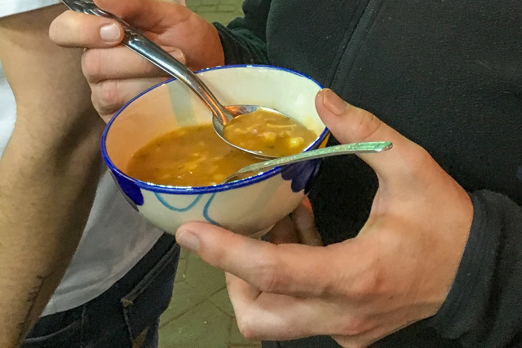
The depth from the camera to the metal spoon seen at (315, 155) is 13.7 in.
